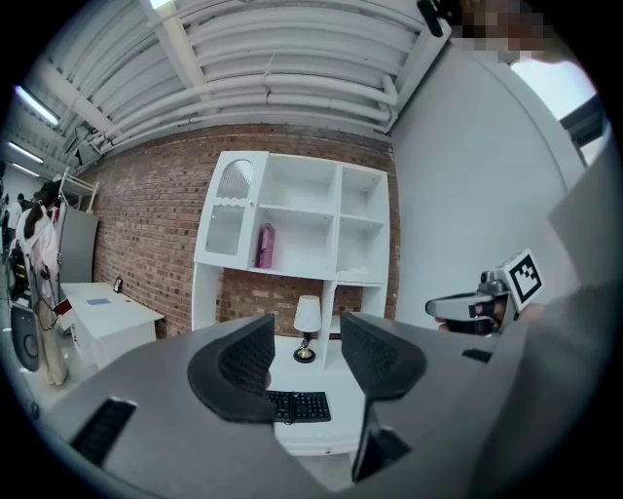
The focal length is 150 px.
<question>Estimate the distance between the camera and the spot at [368, 275]. Use centimeters.</question>
<answer>approx. 71.8 centimetres</answer>
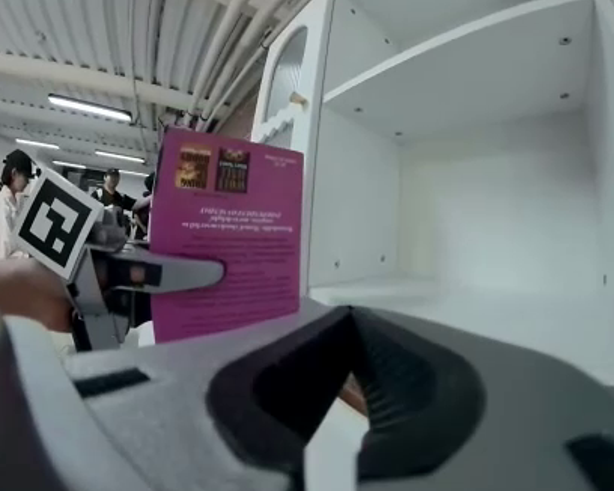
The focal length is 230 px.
<question>Estimate the distance between the camera and the spot at [197, 176]. Use centimeters.</question>
<answer>approx. 23.1 centimetres</answer>
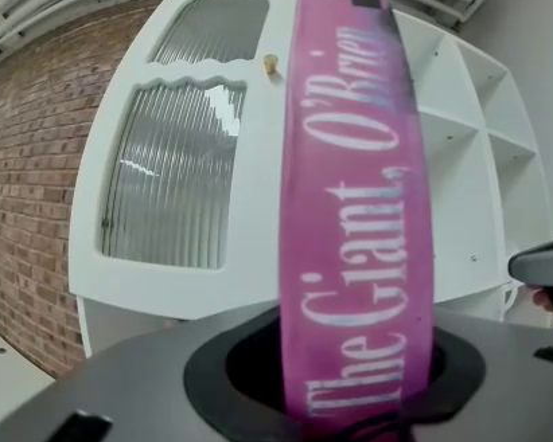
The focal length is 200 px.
<question>Estimate the distance between the camera and the spot at [288, 27]. Use centimeters.</question>
<answer>approx. 25.7 centimetres</answer>
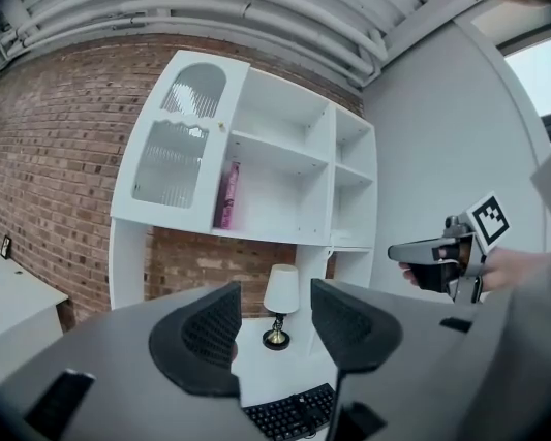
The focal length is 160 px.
<question>Estimate the distance between the camera and the spot at [216, 84]. Use centimeters.</question>
<answer>approx. 40.9 centimetres</answer>
